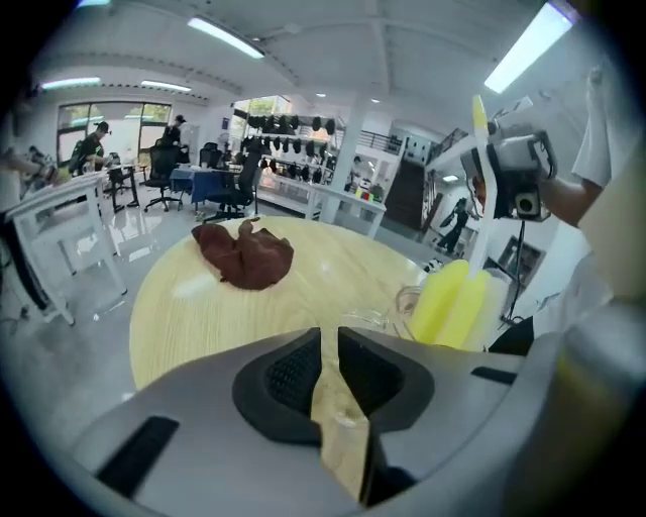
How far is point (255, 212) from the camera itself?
8.405 feet

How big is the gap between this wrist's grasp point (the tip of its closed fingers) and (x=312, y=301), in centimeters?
9.1

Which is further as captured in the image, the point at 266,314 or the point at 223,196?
the point at 223,196

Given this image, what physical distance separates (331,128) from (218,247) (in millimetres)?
2759

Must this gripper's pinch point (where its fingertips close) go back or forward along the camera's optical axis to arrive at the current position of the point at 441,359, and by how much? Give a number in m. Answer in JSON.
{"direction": "back", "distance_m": 0.061}

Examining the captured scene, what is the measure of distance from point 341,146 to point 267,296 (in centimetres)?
312.5

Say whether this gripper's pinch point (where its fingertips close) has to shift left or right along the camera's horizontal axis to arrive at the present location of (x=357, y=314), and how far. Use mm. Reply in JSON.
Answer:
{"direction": "right", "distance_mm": 38}

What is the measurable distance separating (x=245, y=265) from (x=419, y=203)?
15.599 feet

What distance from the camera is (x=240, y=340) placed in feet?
0.400

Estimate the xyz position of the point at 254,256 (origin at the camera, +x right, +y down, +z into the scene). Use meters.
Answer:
(-0.098, 0.003, 0.203)

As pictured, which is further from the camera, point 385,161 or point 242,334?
point 385,161

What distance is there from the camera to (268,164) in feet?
8.960

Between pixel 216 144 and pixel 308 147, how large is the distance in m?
2.050

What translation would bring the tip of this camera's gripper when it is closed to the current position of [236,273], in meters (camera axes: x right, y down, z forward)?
(-0.121, -0.030, 0.070)

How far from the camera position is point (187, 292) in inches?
5.47

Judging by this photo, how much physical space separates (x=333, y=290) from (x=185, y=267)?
0.219m

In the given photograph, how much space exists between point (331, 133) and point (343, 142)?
44.1 centimetres

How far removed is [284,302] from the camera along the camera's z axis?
0.181m

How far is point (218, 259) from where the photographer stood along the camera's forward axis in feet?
0.602

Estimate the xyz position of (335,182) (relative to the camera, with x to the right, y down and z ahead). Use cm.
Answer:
(22.4, -142.6, 281.3)

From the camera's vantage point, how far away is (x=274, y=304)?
6.81 inches

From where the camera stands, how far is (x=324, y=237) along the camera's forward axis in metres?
0.413

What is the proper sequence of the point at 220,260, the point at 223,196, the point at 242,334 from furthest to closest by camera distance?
the point at 223,196, the point at 220,260, the point at 242,334

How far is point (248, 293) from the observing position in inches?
6.86

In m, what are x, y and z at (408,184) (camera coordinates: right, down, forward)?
(2.374, -1.996, 3.755)

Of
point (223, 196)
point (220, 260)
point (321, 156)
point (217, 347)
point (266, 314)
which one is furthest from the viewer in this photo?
point (321, 156)

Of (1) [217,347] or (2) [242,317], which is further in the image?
(2) [242,317]
